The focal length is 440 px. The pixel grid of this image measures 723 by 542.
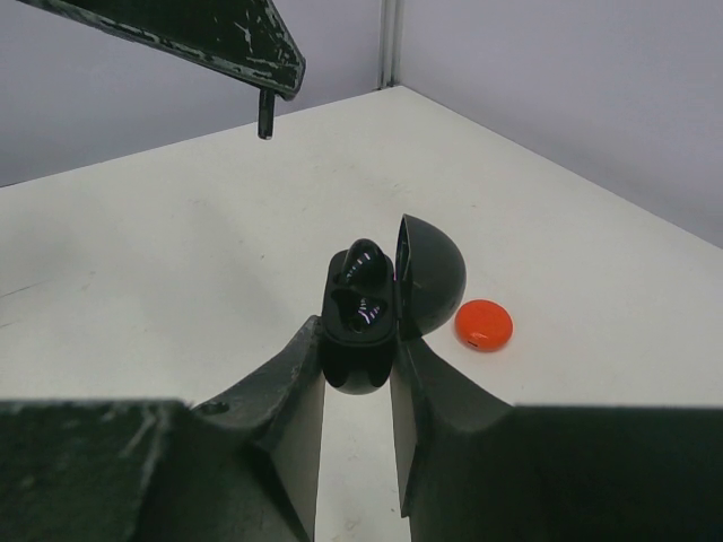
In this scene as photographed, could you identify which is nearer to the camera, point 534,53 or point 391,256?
point 391,256

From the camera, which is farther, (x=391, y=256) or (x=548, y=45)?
(x=548, y=45)

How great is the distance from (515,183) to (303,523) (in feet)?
1.824

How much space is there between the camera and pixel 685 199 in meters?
0.522

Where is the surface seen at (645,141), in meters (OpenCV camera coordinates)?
(0.346, -0.162, 0.533)

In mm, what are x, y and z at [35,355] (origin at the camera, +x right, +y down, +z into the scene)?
(-268, 66, 355)

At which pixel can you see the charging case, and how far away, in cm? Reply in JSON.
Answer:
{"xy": [359, 311], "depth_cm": 12.0}

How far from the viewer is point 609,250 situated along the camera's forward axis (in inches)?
18.86

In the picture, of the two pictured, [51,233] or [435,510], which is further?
[51,233]

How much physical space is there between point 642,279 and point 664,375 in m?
0.120

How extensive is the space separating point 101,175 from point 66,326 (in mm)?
256

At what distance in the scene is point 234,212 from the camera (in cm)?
50.4

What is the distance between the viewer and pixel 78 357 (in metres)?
0.355

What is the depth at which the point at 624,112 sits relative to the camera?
540 mm

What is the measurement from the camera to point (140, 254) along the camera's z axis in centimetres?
44.7

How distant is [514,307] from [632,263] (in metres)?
0.159

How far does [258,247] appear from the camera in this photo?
46.2 cm

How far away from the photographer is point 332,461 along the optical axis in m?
0.301
